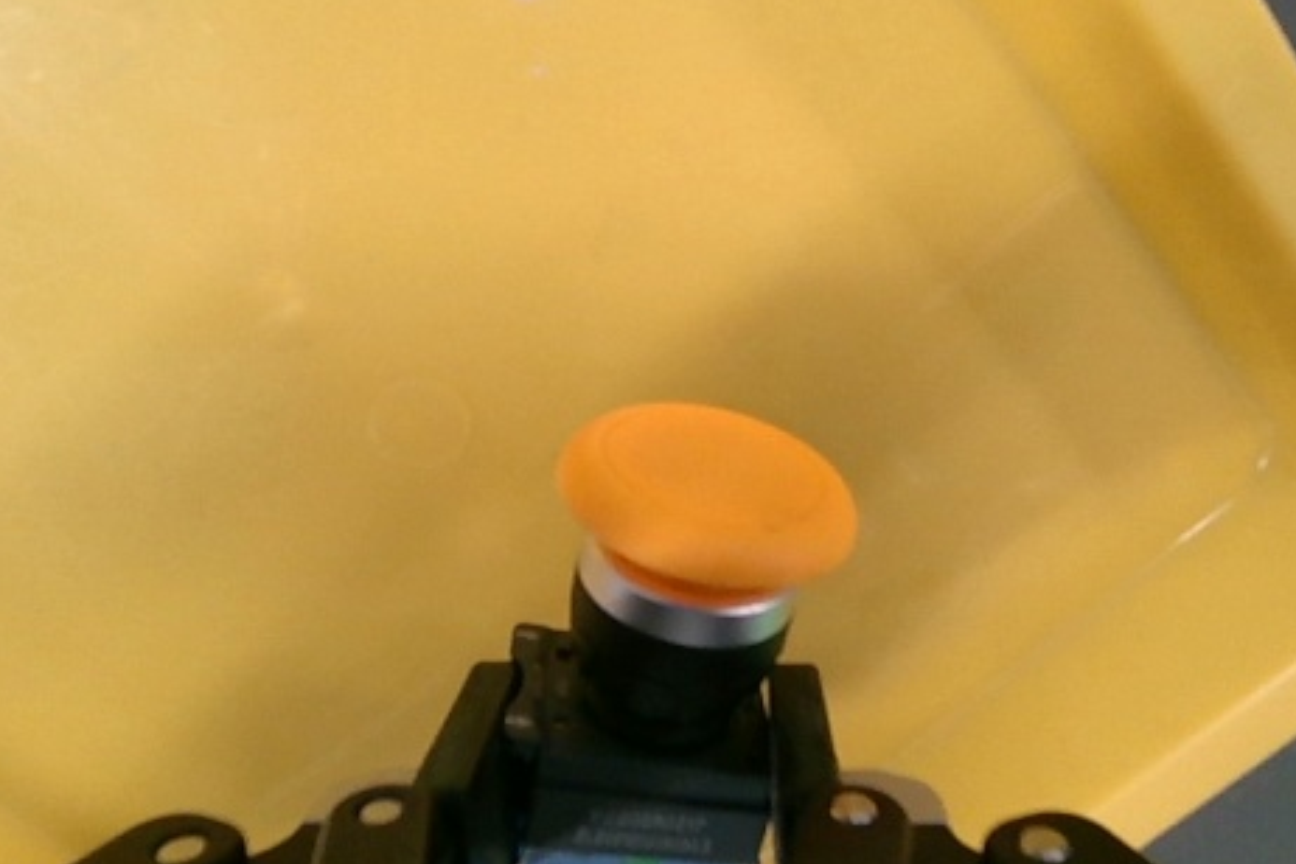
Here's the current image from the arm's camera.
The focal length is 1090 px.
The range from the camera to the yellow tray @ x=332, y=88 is 6 inches.
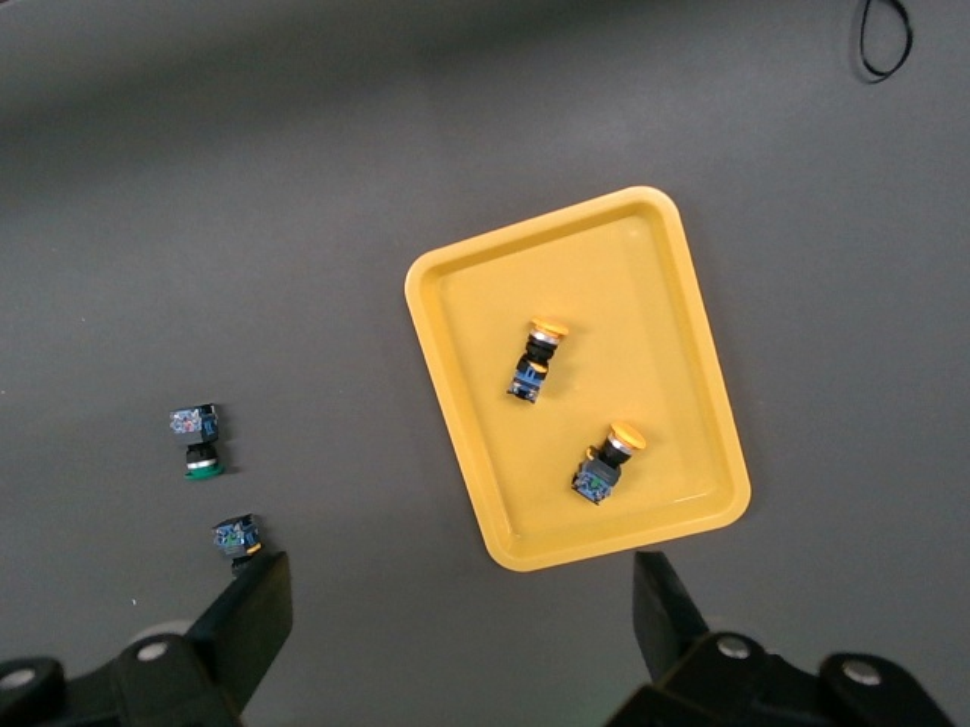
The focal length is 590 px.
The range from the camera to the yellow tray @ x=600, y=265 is 22 inches.
